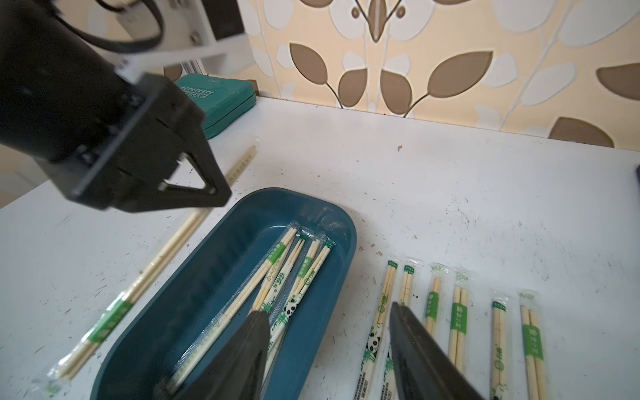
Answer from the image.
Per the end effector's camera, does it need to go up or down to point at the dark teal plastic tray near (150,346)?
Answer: Down
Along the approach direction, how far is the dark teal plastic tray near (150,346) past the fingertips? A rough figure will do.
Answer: 7 cm
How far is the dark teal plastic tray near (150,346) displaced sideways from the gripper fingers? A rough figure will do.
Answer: Left by 18 cm
